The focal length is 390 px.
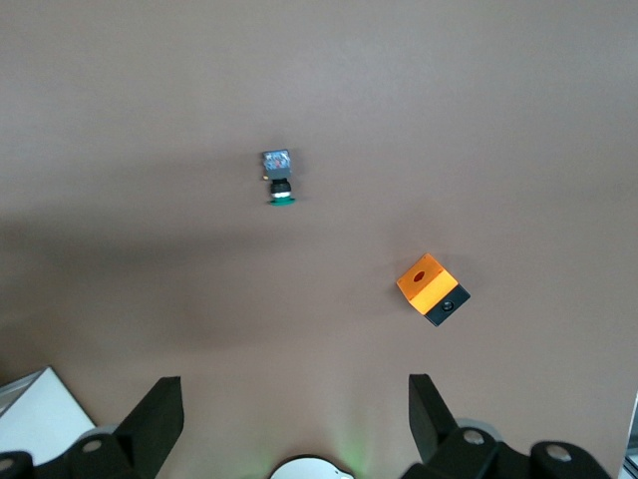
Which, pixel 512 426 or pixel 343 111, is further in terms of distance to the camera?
pixel 512 426

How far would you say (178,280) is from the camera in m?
0.611

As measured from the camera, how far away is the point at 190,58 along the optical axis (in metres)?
0.514

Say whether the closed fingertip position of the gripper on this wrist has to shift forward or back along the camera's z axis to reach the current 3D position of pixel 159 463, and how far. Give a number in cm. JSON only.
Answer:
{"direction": "back", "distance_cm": 3.7}

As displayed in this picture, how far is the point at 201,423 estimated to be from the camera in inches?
27.64

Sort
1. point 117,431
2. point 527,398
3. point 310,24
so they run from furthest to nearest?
point 527,398 → point 310,24 → point 117,431

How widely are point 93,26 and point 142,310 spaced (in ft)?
1.346

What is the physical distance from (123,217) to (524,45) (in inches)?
25.02

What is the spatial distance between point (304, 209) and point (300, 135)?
11.0cm

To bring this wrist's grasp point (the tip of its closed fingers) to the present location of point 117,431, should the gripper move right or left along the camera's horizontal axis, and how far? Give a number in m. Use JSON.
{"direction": "left", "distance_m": 0.052}

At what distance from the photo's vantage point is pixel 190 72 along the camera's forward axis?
520mm

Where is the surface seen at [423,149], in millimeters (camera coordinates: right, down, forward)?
(153, -138, 580)

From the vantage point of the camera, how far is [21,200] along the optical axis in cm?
55.1

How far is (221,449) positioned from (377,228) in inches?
20.15

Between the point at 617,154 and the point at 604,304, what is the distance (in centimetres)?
27.3

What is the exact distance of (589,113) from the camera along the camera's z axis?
0.584 metres

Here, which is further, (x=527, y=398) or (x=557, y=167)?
(x=527, y=398)

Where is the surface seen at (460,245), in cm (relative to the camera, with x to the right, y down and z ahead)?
(22.9, 0.8, 63.5)

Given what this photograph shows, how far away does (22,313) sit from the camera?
0.604 metres

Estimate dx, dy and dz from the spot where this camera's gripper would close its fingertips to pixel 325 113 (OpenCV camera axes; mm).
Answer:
(17, -242, 388)

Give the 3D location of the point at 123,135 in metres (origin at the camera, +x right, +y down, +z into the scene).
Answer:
(-0.278, -0.148, 0.537)

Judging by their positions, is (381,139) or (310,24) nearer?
(310,24)

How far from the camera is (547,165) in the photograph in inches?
23.77

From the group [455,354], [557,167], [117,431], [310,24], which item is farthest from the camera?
[455,354]

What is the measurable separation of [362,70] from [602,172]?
0.423m

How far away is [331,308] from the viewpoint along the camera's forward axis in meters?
0.651

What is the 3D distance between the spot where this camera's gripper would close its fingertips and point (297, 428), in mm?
634
